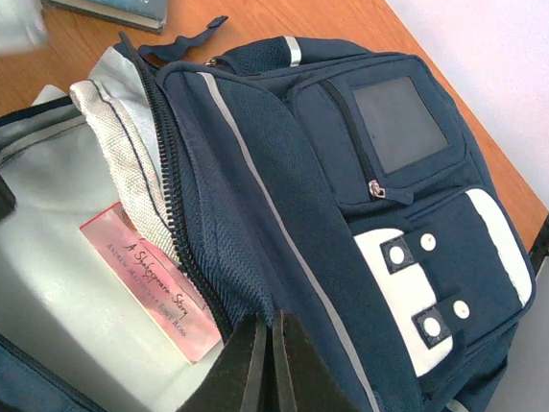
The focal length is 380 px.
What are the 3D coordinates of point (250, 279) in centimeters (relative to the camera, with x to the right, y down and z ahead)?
(-0.6, 1.9, 9.8)

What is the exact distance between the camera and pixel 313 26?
456 mm

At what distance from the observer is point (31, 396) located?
0.212m

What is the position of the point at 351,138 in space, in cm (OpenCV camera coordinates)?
(6.5, -5.7, 32.0)

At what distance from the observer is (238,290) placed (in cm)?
9.8

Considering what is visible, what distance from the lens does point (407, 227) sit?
315 mm

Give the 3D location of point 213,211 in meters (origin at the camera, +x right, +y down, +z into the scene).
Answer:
(-0.018, 0.002, 0.108)

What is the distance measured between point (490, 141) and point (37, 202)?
57.8cm

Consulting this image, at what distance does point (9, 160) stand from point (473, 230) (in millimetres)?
383

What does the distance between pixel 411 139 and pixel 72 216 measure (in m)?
0.295

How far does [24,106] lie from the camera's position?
298mm

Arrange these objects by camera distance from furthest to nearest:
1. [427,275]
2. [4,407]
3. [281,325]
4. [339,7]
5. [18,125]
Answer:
[339,7] → [427,275] → [18,125] → [4,407] → [281,325]

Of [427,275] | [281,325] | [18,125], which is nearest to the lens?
[281,325]

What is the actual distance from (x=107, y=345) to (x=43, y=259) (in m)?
0.075

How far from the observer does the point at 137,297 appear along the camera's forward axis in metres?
0.269

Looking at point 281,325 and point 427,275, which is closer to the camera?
point 281,325

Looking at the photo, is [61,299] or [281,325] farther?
[61,299]

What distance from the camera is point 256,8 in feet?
1.392

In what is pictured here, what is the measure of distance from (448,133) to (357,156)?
4.52 inches

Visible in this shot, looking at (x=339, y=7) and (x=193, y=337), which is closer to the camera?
(x=193, y=337)

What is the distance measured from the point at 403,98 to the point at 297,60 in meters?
0.107

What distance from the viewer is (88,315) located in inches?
10.26

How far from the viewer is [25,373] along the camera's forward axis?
0.691 feet
